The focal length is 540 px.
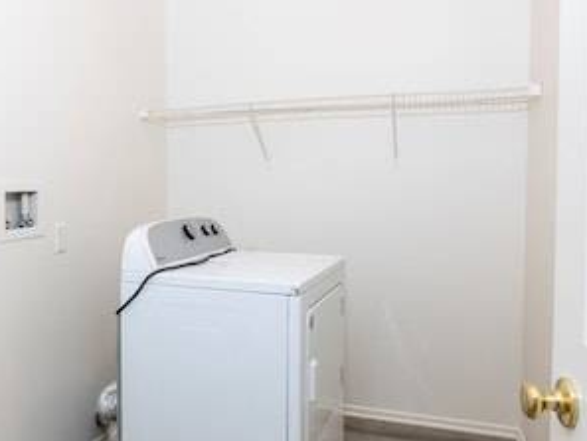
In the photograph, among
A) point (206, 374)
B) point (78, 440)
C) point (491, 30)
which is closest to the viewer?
point (206, 374)

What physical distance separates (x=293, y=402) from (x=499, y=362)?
1.46 metres

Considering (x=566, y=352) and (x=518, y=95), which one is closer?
(x=566, y=352)

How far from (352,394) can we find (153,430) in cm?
139

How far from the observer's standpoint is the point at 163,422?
72.1 inches

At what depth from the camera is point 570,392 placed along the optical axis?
32.4 inches

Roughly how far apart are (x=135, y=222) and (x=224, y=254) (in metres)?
0.72

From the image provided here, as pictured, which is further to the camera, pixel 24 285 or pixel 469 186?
pixel 469 186

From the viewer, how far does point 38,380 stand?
2.00 m

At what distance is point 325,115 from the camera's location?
2889mm

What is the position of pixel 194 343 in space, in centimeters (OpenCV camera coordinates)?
(-34, 41, 178)

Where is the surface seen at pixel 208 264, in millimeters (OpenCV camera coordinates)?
(-337, 168, 2036)

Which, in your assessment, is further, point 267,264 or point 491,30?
point 491,30

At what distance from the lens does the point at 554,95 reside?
7.39 ft

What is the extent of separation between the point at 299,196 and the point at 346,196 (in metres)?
0.25

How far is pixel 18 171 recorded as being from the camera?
1866 millimetres

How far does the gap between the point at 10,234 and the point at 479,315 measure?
2.18 m

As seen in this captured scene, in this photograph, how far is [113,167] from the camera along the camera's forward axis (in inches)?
99.1

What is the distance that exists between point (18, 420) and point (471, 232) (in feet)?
7.17

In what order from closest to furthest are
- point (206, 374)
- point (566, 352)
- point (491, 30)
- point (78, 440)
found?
point (566, 352), point (206, 374), point (78, 440), point (491, 30)

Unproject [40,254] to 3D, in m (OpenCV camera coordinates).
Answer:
(-1.01, 0.13, 2.00)

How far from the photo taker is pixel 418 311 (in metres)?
2.85

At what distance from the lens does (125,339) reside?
1.86 m
